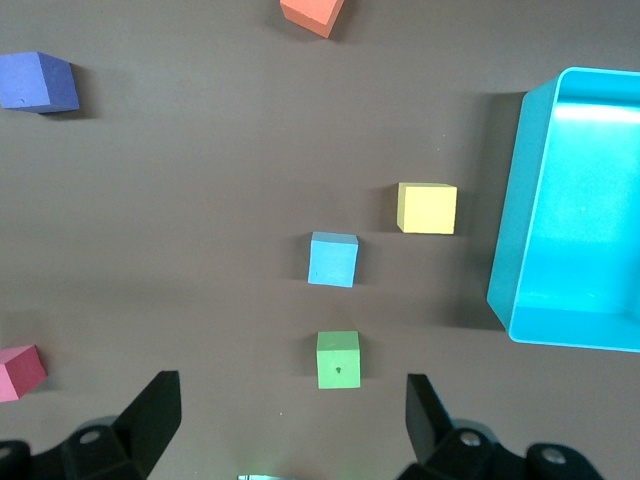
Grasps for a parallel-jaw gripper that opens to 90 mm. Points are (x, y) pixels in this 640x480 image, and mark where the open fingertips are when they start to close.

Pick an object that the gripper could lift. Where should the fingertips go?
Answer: [[312, 358], [364, 357]]

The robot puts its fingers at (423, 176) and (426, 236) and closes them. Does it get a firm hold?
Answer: Yes

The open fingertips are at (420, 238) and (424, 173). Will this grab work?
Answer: Yes

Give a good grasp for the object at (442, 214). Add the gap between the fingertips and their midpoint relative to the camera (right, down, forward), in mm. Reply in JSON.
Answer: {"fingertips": [[408, 235], [444, 177]], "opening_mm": 89, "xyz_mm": [137, -47, 515]}

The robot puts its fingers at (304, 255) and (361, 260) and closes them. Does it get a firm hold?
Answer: Yes

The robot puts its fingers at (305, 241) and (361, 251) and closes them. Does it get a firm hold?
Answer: Yes

